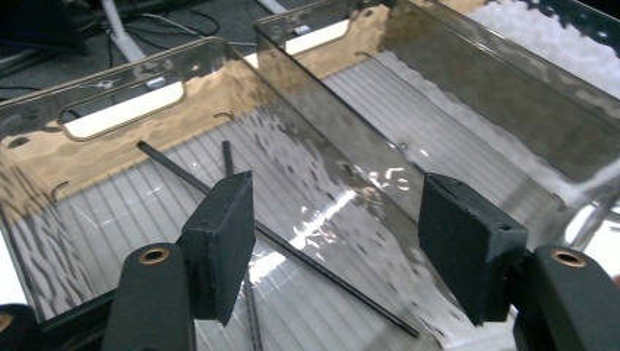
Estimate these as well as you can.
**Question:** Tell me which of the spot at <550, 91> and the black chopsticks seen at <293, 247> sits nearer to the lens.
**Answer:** black chopsticks seen at <293, 247>

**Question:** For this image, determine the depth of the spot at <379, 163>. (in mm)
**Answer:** 206

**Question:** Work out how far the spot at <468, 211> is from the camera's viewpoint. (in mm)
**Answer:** 76

